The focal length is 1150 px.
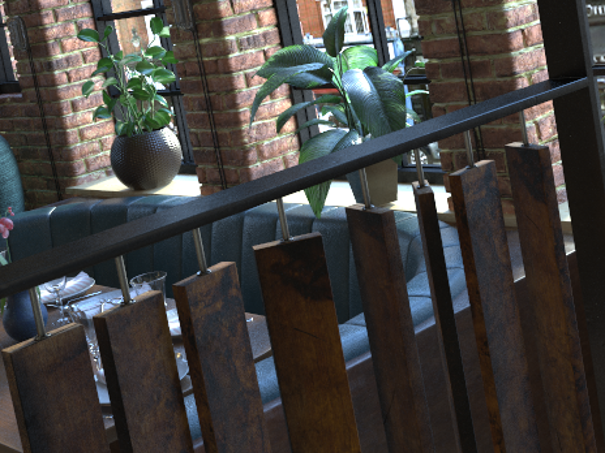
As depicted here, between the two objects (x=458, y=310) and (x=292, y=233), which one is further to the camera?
(x=292, y=233)

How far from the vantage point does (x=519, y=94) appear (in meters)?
1.18

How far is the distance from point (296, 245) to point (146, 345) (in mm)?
161

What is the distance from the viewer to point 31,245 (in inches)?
173

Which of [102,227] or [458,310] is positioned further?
[102,227]

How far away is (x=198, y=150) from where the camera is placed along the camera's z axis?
13.6 ft

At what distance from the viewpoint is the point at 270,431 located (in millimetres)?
2213

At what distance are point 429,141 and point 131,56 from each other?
3467mm

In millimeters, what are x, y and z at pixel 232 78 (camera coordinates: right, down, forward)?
(-239, -505, 3899)

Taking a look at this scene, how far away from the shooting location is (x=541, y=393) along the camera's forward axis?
275cm

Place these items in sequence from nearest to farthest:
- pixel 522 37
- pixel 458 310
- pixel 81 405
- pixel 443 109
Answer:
pixel 81 405 < pixel 458 310 < pixel 522 37 < pixel 443 109

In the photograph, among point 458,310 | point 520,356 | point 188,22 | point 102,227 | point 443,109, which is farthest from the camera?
point 102,227

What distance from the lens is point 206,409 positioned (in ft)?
3.04

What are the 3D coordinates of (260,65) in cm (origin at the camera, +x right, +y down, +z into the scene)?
(-15, -56, 398)

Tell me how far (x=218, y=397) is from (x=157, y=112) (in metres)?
3.83

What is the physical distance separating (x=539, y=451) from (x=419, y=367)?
24 cm

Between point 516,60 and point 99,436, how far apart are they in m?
2.31

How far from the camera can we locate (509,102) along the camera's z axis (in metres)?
1.14

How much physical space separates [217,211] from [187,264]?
3.14 m

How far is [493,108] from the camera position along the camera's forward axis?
112cm

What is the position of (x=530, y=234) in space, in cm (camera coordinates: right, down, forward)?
(24, 1, 121)

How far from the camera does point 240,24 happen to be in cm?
390

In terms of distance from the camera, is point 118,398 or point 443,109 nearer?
point 118,398
